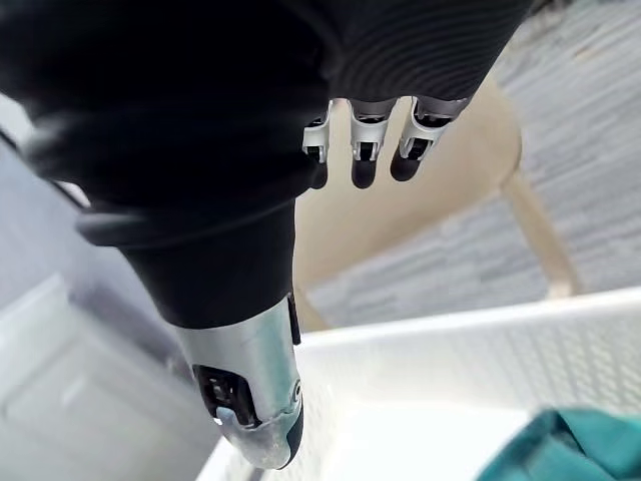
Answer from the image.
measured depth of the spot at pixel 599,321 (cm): 19
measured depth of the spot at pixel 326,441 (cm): 35
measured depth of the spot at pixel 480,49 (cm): 7
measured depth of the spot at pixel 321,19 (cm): 5
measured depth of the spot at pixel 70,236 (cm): 47
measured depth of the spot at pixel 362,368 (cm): 32
